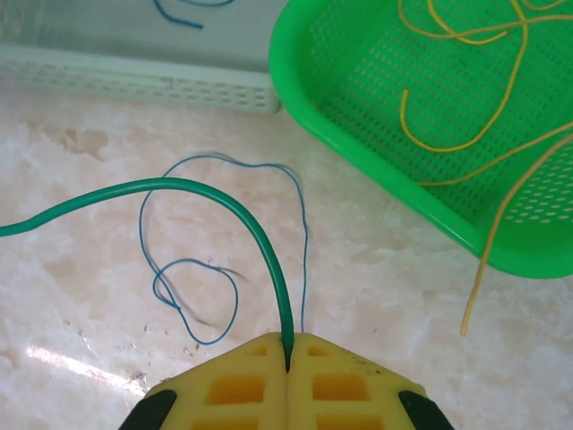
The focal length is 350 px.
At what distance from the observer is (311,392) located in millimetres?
64

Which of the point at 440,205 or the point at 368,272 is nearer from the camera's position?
the point at 440,205

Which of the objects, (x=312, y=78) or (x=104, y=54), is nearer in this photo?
(x=312, y=78)

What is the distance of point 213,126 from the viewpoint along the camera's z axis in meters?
0.324

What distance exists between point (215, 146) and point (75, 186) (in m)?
0.129

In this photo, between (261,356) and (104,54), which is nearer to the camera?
(261,356)

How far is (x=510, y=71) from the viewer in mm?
336

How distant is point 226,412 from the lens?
59mm

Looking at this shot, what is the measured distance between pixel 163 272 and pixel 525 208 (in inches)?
12.25

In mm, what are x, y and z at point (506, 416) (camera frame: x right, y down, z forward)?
(188, 169, 298)

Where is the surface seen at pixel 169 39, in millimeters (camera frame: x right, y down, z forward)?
(-111, -170, 332)

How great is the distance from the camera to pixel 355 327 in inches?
11.97

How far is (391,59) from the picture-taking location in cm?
33.5

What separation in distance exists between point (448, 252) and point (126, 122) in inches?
12.42

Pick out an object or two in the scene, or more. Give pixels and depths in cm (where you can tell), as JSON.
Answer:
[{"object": "thin blue cable", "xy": [192, 300]}, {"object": "dark green cable", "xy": [222, 196]}, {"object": "bright green basket", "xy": [376, 170], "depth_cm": 22.3}]

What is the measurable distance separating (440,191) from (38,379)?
1.250ft

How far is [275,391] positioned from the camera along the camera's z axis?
0.064 m

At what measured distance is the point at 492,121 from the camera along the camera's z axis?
32.1 cm
